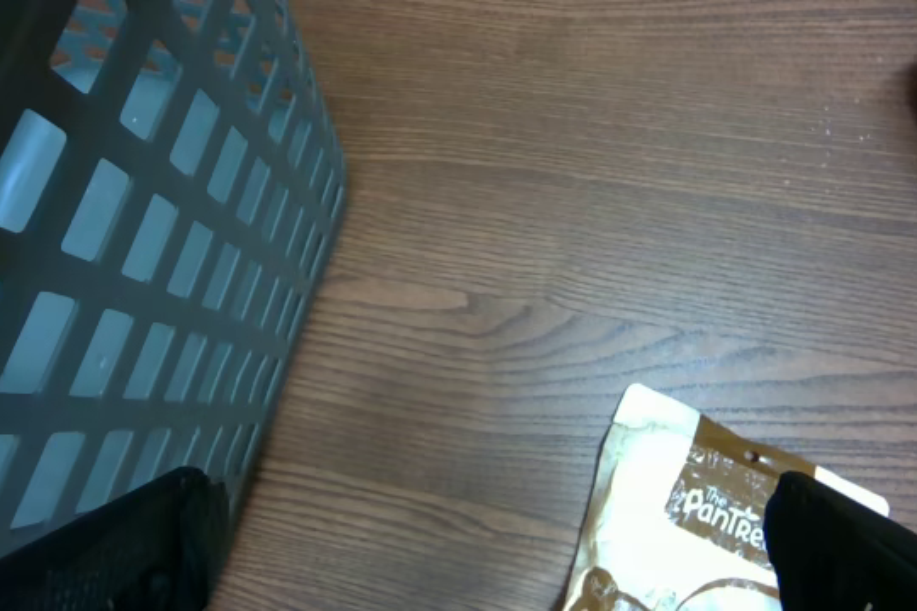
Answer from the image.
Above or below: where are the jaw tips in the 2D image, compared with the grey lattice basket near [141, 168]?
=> In the 2D image, the jaw tips are below the grey lattice basket near [141, 168].
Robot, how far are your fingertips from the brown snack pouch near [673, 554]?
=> 25.7 centimeters in a straight line.
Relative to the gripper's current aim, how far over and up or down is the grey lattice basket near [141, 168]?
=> Move 10.1 centimeters left and 3.7 centimeters up.
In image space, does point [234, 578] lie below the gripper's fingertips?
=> Yes.
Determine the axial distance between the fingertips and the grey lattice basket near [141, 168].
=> About 9.4 centimeters.
